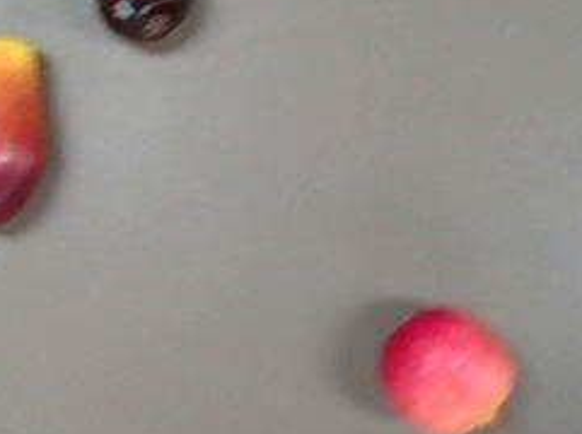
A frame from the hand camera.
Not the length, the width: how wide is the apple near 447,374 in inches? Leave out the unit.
3.1
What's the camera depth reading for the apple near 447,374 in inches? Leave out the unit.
21.4
